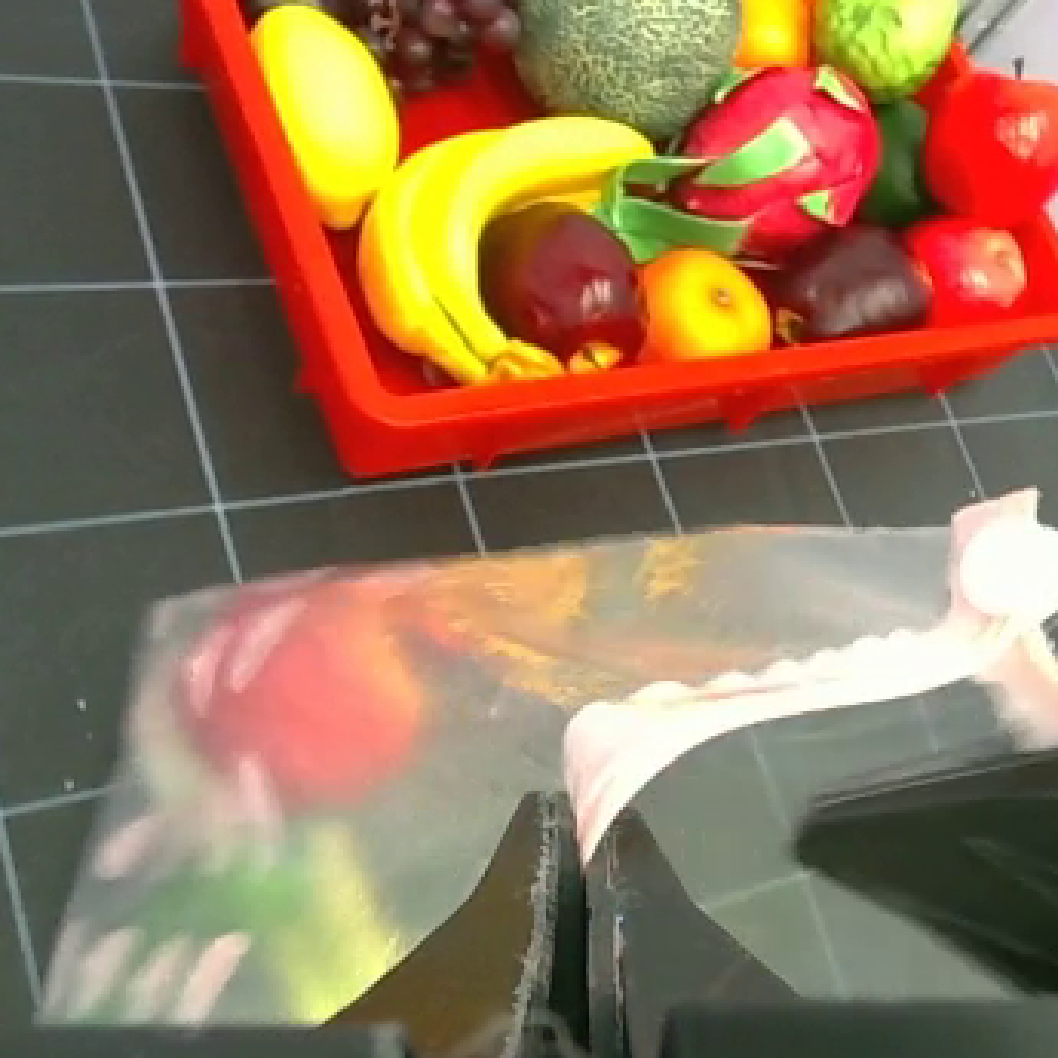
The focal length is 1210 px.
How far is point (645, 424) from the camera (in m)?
0.587
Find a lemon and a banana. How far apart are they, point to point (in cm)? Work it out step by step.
Lemon: at (323, 81), depth ~ 50.2 cm
Banana: at (394, 274), depth ~ 50.0 cm
Gap across the image ~ 8.8 cm
Depth gap = 50.2 - 50.0 = 0.2 cm
Total distance = sqrt(gap across the image**2 + depth gap**2) = sqrt(8.8**2 + 0.2**2) = 8.8 cm
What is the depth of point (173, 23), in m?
0.564
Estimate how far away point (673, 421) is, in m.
0.595
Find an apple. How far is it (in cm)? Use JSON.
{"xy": [998, 151], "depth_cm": 61.4}
